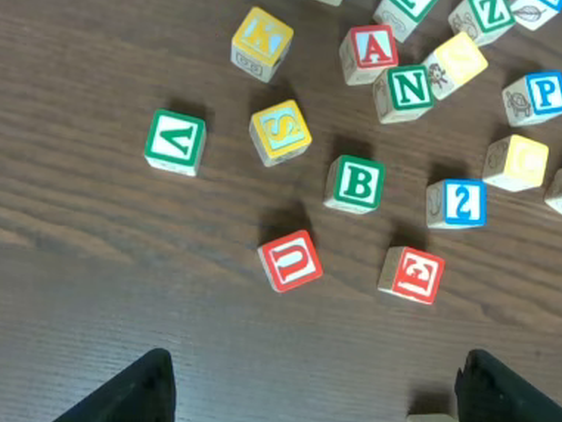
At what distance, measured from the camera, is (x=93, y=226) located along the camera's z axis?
0.308m

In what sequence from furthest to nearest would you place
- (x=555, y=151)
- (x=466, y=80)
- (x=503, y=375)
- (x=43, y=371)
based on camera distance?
(x=555, y=151) > (x=466, y=80) > (x=43, y=371) > (x=503, y=375)

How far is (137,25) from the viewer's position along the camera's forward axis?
0.325 m

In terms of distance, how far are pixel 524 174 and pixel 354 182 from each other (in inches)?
4.75

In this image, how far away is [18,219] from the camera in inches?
11.96

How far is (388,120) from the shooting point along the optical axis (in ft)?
1.083

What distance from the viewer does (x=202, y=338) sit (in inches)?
12.17

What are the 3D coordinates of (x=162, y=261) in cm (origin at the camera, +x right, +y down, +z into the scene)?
(-7.4, 3.2, 31.1)

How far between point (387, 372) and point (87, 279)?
0.203 meters

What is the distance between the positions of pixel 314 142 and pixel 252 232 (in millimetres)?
75

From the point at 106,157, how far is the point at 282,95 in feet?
0.402

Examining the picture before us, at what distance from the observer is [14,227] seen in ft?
0.993

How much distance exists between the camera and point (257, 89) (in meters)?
0.331

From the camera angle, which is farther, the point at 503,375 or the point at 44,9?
the point at 44,9

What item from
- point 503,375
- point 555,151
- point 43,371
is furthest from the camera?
point 555,151

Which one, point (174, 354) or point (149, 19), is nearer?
point (174, 354)

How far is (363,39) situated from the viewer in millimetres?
312

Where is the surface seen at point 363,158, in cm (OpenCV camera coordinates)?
(5.9, -3.7, 33.5)

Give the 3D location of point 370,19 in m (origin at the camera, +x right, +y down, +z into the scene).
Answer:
(0.066, -0.140, 0.346)

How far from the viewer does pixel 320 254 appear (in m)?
0.324

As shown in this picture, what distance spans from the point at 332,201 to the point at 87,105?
16.9 centimetres

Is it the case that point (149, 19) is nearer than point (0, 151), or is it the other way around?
point (0, 151)

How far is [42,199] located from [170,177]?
78 millimetres
